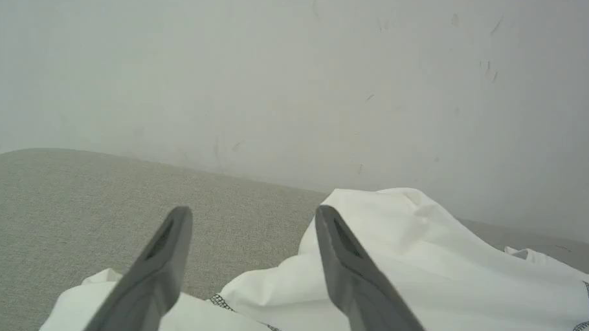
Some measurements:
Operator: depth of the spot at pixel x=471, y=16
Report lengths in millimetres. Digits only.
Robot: 485
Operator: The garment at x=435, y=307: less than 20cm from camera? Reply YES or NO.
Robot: NO
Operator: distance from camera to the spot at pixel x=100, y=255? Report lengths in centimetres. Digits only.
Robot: 25.4
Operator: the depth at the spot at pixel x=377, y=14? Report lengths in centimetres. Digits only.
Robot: 47.9
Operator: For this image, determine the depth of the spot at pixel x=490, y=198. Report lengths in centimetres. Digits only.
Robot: 64.3
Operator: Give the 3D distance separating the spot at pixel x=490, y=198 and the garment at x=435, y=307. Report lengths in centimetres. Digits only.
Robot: 42.8
